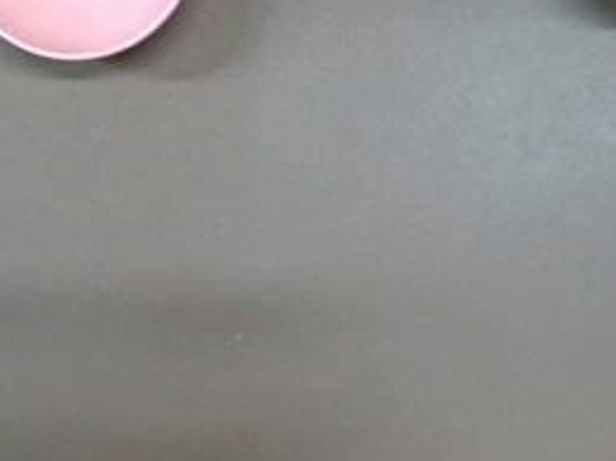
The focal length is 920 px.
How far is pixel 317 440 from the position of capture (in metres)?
0.546

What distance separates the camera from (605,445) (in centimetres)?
53.1

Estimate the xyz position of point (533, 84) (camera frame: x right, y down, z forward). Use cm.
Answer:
(12.7, -8.1, 52.6)

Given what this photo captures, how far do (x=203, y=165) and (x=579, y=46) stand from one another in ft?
0.728

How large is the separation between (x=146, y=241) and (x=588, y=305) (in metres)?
0.261

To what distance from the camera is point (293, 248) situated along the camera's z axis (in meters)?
0.542

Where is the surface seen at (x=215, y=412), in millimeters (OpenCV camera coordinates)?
(-56, 110, 551)

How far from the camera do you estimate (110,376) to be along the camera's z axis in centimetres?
55.6

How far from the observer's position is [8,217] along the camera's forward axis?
556 mm

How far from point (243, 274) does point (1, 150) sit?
0.521 ft

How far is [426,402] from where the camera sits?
53.9 cm

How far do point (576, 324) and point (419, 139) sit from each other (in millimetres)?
141

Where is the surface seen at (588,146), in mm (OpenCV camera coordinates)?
(159, -47, 525)

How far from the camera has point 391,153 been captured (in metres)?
0.535

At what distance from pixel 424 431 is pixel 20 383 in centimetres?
24.8

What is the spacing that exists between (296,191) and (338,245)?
40mm

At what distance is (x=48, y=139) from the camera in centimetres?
55.2

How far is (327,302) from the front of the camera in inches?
21.33
